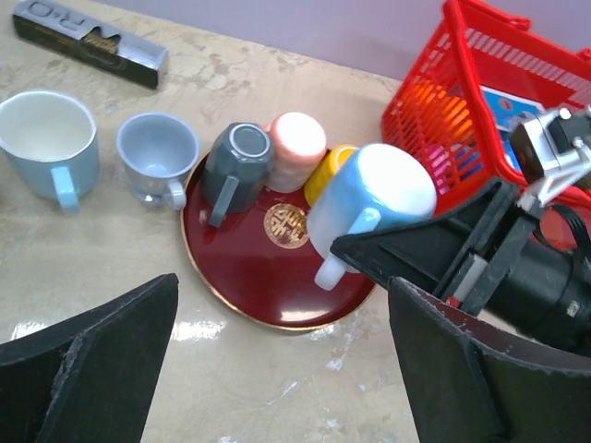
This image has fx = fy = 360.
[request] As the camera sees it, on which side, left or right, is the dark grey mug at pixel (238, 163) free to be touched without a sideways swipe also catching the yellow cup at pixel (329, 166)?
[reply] left
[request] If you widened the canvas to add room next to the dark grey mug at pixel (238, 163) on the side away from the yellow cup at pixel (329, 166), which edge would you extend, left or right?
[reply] left
